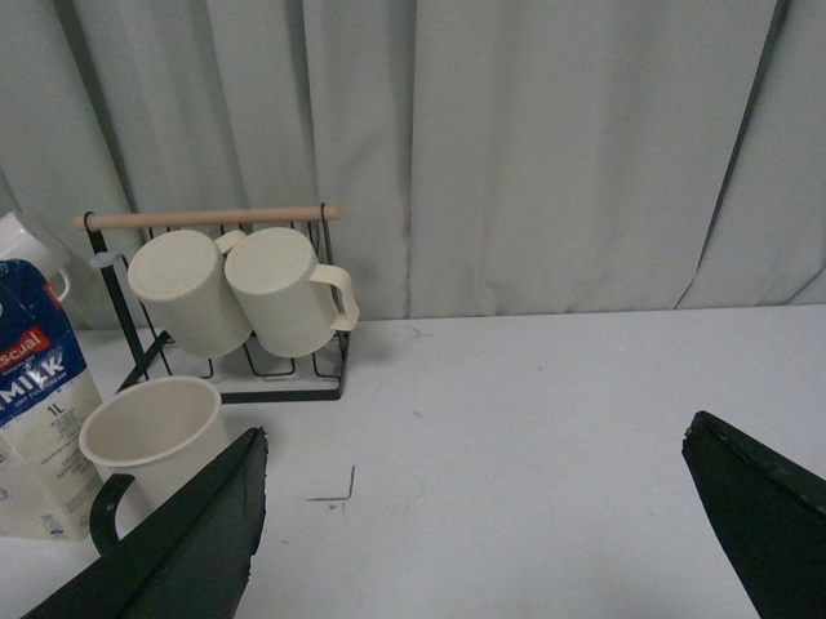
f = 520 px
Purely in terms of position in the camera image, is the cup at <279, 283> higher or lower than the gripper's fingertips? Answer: higher
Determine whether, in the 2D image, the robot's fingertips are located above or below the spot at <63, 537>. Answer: above
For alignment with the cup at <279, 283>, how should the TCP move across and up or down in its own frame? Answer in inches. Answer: left 4.6 inches and down 4.5 inches
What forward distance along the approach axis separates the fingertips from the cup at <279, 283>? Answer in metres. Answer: about 0.293 metres
